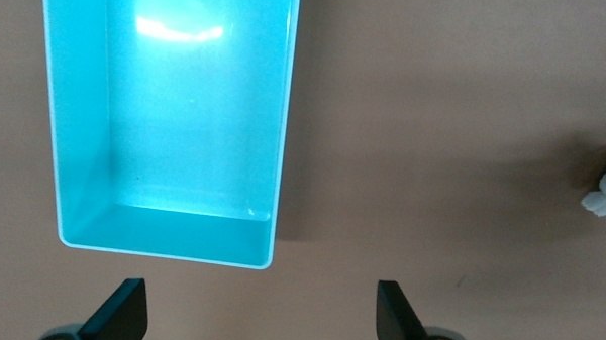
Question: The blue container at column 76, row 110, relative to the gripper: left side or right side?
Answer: Looks like left.

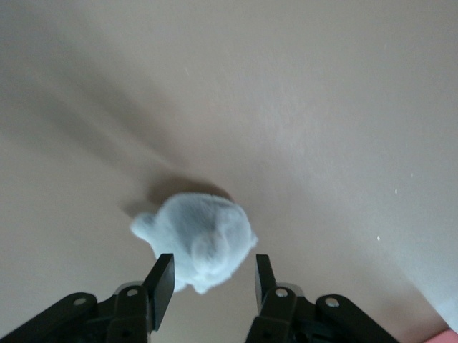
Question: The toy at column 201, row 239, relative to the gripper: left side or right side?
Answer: Looks like left.

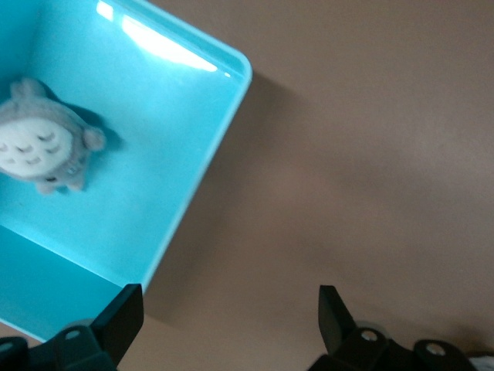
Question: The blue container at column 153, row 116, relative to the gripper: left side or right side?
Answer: Looks like left.

